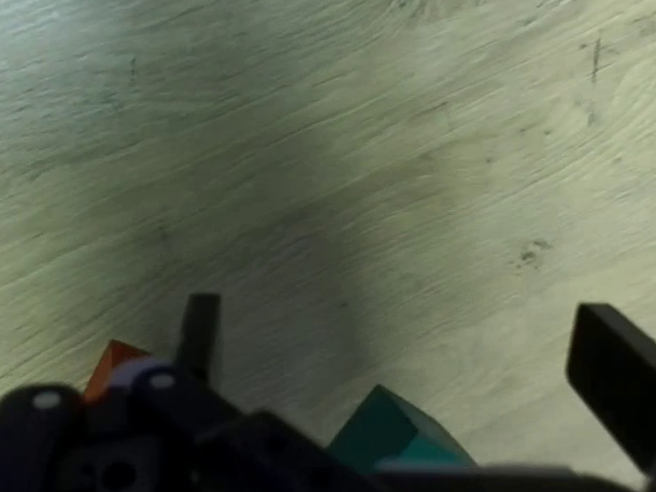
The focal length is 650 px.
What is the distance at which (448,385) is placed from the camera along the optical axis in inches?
15.28

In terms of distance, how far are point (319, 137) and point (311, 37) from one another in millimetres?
46

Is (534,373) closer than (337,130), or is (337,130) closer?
(337,130)

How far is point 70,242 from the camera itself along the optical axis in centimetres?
29.0

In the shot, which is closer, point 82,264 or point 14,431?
point 14,431

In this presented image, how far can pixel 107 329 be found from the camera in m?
0.307

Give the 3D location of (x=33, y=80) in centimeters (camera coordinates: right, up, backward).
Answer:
(-12.4, 7.0, -26.6)

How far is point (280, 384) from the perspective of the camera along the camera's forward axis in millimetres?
348

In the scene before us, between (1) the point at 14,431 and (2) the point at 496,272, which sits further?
(2) the point at 496,272

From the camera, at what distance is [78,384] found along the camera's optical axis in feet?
1.013

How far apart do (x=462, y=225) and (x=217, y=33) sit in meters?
0.163

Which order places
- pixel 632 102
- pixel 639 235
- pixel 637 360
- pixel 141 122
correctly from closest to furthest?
pixel 637 360 < pixel 141 122 < pixel 632 102 < pixel 639 235

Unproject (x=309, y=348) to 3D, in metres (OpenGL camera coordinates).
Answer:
(-0.010, -0.055, -0.348)

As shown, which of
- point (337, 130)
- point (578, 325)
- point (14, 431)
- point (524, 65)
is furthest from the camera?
point (524, 65)

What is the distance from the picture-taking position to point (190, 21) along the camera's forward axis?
283mm

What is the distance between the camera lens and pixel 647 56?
37.1cm

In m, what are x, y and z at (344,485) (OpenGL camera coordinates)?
(0.002, -0.031, -0.084)

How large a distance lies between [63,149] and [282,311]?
0.133 meters

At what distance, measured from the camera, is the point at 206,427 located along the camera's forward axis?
9.8cm

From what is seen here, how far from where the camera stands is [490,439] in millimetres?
412

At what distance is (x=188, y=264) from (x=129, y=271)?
0.028 m

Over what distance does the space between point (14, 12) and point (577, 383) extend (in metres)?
0.245

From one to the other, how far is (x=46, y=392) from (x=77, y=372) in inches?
8.68
